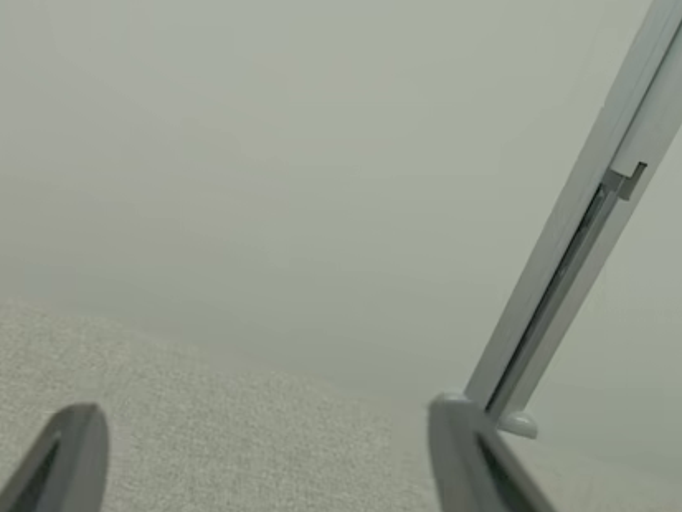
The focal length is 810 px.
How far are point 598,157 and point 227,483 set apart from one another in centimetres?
52.0

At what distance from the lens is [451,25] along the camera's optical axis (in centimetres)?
68.5

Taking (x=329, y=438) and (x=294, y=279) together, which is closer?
(x=329, y=438)

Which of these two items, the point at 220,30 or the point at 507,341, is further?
the point at 507,341

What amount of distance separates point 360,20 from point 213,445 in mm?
440

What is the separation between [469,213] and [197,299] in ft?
0.851

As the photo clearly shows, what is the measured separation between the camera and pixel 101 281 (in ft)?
2.437

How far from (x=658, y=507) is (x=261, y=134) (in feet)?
1.426

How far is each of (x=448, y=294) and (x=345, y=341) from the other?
0.105 metres

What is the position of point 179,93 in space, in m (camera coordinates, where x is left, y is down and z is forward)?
(0.137, -0.134, 0.692)

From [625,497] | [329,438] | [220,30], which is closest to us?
[329,438]

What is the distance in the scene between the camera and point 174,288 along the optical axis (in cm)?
74.8

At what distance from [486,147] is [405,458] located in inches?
15.51

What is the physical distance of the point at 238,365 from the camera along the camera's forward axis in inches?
16.81

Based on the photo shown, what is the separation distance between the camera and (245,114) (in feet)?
2.295

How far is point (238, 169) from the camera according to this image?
0.714m

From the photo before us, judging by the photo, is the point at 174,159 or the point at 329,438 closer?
the point at 329,438

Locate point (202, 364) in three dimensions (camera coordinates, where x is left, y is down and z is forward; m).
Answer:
(0.073, 0.056, 0.412)

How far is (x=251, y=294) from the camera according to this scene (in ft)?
2.467

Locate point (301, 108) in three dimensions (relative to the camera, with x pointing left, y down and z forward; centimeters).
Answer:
(3.6, -12.1, 70.0)

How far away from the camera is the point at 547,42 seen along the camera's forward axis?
2.273 ft

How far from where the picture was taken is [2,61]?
0.675 meters

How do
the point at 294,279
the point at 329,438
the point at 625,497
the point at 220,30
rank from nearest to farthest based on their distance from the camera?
the point at 329,438 → the point at 625,497 → the point at 220,30 → the point at 294,279
